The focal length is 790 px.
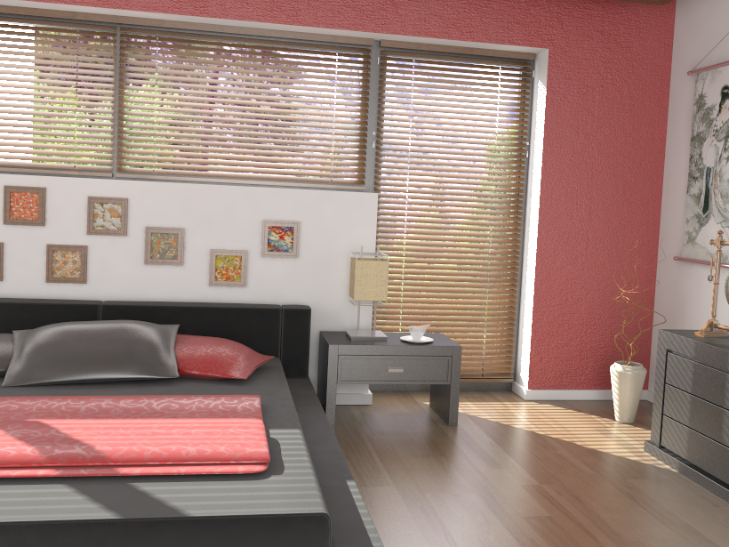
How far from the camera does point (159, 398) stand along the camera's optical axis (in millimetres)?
3077

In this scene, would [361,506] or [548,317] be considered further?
[548,317]

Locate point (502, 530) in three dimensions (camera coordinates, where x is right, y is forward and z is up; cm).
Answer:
(50, 284, -92)

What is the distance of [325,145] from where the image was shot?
460 centimetres

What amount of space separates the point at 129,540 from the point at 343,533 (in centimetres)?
61

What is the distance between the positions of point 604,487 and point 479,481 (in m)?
0.52

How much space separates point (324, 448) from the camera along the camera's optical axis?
10.1 ft

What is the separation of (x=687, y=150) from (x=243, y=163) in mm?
2589

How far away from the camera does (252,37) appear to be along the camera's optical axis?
14.8ft

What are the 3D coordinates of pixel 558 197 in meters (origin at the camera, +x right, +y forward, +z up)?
(1.17, 4.69, 0.46)

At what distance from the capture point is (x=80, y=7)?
418cm

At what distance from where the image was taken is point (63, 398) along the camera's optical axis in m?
3.04

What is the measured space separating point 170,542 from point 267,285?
236 centimetres

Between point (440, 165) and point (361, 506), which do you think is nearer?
point (361, 506)

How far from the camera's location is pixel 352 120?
4.63m

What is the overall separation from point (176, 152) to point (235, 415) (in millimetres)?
2036

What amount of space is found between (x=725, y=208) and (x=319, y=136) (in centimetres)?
228

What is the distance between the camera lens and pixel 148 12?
420 cm

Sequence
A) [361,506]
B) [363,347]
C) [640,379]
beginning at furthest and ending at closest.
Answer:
[640,379] → [363,347] → [361,506]

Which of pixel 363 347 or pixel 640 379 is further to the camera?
pixel 640 379

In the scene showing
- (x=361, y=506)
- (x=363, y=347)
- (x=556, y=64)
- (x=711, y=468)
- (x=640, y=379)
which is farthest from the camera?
(x=556, y=64)

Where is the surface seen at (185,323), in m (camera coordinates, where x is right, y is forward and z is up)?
(-0.93, 4.11, -0.26)

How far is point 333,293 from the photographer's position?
4421 mm
